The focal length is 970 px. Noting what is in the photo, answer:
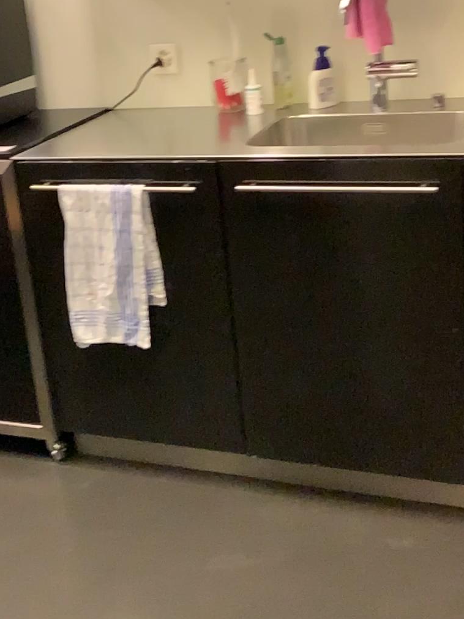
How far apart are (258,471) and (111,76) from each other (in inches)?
49.3

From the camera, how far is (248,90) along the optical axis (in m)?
2.76

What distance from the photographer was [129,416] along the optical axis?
2638mm

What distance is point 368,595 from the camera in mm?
2172

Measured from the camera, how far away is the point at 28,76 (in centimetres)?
296

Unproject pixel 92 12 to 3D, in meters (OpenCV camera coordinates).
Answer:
(-0.42, -0.89, 2.85)

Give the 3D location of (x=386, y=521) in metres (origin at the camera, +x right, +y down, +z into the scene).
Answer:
(0.37, 0.50, 2.41)

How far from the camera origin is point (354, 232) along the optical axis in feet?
7.24

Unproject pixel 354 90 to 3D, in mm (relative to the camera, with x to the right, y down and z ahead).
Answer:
(337, -601, 2660)

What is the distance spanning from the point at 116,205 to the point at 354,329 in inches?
25.1

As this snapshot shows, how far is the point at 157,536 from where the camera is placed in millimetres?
2418

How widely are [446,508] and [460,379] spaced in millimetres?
355

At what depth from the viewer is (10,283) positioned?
8.53ft

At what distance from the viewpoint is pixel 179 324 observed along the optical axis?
245 cm

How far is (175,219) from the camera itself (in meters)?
2.34
